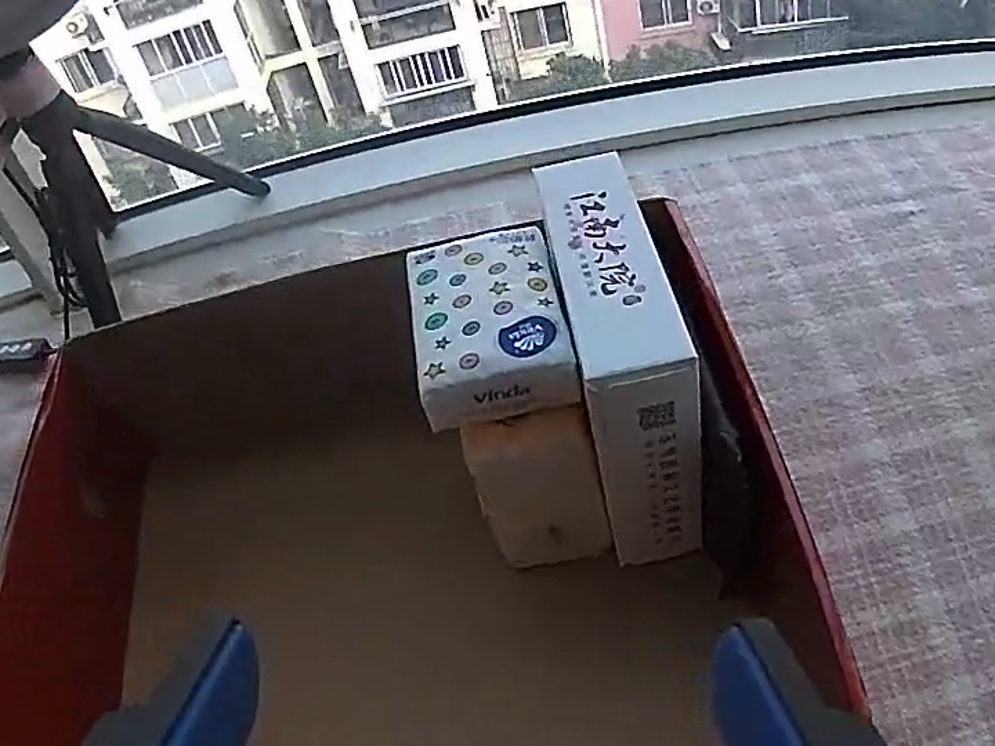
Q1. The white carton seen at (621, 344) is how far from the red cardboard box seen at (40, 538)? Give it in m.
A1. 0.251 metres.

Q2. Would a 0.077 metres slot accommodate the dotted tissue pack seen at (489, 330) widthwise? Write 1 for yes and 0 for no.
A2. 1

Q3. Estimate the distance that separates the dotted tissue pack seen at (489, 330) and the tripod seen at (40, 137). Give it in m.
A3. 0.287 metres.

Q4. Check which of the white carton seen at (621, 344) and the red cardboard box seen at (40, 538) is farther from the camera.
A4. The red cardboard box.

